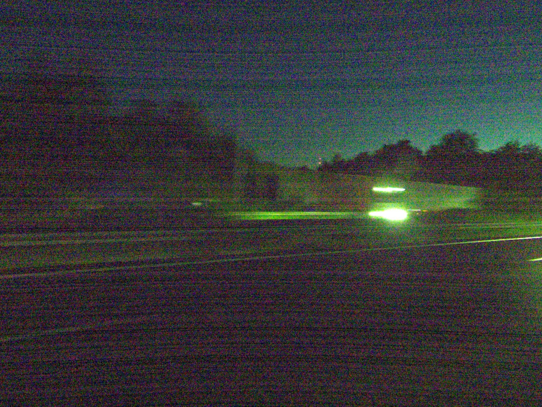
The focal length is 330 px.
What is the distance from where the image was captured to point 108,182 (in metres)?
30.7

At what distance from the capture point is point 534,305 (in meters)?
5.24

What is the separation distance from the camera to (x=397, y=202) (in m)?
35.0

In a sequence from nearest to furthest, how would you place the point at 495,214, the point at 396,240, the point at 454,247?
the point at 454,247, the point at 396,240, the point at 495,214

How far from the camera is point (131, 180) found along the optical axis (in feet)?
102

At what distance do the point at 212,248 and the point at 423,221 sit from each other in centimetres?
1288

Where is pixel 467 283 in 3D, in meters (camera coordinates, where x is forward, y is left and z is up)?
(6.86, -4.03, -1.57)

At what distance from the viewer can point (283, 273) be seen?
752cm

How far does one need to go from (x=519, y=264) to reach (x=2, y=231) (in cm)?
1452

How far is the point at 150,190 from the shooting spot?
32587mm

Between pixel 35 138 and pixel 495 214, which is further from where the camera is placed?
pixel 35 138

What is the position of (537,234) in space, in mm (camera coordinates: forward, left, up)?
(21402, -16977, -1885)

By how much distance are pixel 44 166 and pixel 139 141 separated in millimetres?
8619

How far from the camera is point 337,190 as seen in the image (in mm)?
47718

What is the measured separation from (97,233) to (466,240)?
50.9 ft

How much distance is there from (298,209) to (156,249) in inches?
1100

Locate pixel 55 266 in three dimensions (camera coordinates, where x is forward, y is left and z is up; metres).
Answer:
(8.16, 5.30, -1.48)

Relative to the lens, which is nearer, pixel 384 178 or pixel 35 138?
pixel 35 138

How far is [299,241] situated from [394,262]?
4137 millimetres

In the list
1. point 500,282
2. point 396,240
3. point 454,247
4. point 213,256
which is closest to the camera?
point 500,282

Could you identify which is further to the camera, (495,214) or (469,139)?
(469,139)

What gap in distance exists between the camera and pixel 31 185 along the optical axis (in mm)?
27609

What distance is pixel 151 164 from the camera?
32.7m
